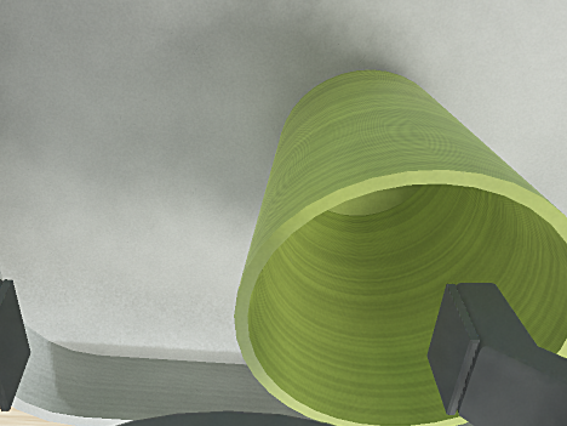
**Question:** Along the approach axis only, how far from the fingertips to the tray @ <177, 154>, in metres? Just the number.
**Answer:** 0.084

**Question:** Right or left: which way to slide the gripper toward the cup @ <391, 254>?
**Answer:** right

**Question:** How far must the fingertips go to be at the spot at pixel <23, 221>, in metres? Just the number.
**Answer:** 0.120

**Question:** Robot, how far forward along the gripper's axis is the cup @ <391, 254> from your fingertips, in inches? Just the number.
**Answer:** 2.2

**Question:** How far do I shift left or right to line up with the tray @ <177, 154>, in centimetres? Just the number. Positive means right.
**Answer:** -1.8

